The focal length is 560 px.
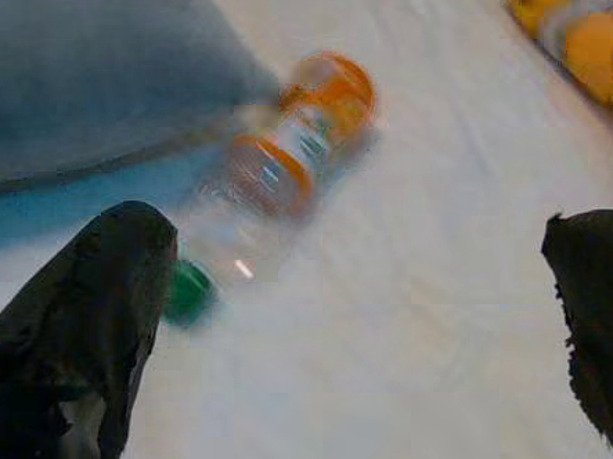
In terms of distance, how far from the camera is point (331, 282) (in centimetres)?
29.4

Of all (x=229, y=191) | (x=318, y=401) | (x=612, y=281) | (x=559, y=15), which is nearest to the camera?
(x=612, y=281)

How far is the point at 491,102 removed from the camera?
392mm

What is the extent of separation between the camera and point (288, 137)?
0.308 m

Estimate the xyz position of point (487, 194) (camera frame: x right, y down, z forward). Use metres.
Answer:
(0.108, -0.021, 0.332)

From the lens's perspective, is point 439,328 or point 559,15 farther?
point 559,15

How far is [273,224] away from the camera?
322 millimetres

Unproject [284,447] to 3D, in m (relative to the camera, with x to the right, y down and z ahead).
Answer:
(-0.009, 0.090, 0.240)

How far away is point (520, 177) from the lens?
339mm

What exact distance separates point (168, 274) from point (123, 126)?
0.714 feet

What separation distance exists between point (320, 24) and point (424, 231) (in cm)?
24.9

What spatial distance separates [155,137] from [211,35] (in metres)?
0.065

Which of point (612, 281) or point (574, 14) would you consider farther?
point (574, 14)

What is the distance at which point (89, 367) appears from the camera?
0.219ft

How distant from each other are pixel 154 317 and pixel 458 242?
243mm

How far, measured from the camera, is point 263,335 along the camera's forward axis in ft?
0.906

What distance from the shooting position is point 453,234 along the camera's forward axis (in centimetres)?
31.1

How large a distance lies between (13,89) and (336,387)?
7.94 inches

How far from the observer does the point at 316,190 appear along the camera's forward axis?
1.089 ft

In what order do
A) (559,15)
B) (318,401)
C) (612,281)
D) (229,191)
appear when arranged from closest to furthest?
(612,281), (318,401), (229,191), (559,15)

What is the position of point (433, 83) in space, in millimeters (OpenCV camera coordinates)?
(95, -109, 411)

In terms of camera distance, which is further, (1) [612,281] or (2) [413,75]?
(2) [413,75]
